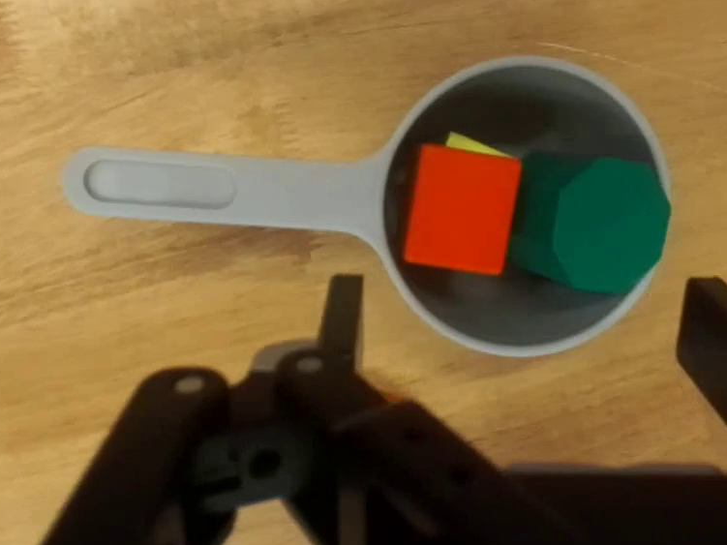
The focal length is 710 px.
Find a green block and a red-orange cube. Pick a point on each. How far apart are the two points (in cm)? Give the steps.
Green block: pixel (592, 212), depth ≈ 18.8 cm
Red-orange cube: pixel (459, 222), depth ≈ 20.1 cm
Offset across the image ≈ 3.4 cm
Depth offset = 20.1 - 18.8 = 1.3 cm
Total distance = √(offset across the image² + depth offset²) = √(3.4² + 1.3²) = 3.6 cm
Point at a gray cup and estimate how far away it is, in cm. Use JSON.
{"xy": [528, 104], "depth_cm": 23.9}
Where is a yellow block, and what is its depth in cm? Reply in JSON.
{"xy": [459, 142], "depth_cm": 20.7}
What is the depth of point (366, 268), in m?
0.260
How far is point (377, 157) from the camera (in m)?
0.196
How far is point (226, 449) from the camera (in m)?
0.109
